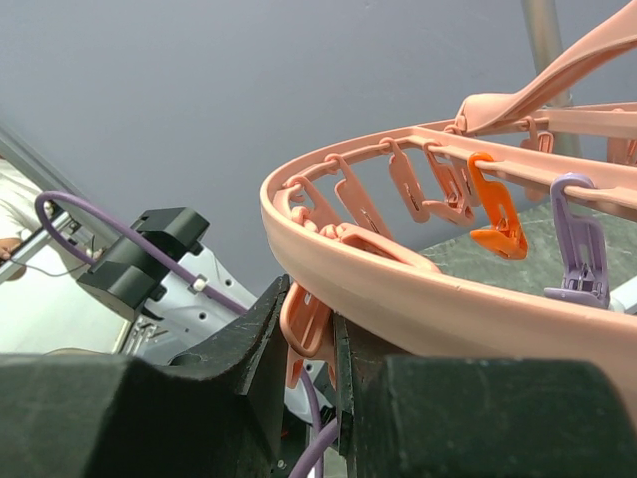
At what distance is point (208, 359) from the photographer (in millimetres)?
73

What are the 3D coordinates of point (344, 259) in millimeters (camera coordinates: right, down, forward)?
(6, 5, 96)

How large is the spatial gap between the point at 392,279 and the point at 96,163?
736 millimetres

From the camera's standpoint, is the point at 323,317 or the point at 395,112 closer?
the point at 323,317

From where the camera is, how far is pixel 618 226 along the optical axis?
56.6 cm

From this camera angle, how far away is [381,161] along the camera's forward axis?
671 millimetres

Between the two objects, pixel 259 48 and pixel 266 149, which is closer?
pixel 259 48

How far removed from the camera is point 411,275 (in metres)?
0.083

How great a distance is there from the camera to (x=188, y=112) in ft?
2.049

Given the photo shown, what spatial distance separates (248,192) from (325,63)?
0.861 feet

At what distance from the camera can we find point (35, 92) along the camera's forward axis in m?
0.614

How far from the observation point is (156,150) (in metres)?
0.667

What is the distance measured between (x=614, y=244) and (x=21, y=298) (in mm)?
1896

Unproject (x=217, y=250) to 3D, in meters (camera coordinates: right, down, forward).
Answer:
(-0.205, 0.023, 0.802)

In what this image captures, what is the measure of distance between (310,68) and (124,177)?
384mm

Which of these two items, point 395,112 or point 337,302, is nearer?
point 337,302

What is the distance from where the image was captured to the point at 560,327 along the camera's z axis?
0.066m
